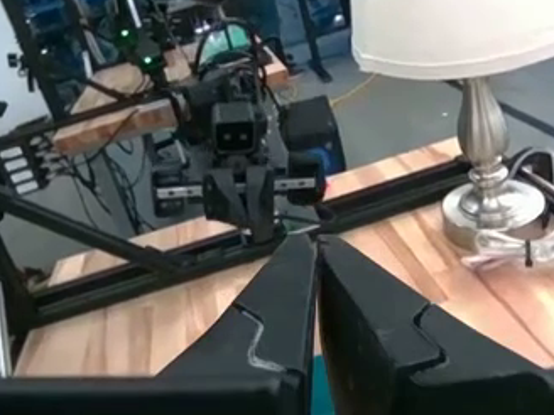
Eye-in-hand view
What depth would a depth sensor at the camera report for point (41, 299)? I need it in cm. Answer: 82.2 cm
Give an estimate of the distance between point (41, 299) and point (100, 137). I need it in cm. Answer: 100.6 cm
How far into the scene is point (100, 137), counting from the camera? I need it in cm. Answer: 173.7 cm
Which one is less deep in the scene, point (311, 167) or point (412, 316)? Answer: point (412, 316)
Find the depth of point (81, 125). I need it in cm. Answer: 179.1 cm
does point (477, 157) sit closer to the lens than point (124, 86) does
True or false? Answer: true
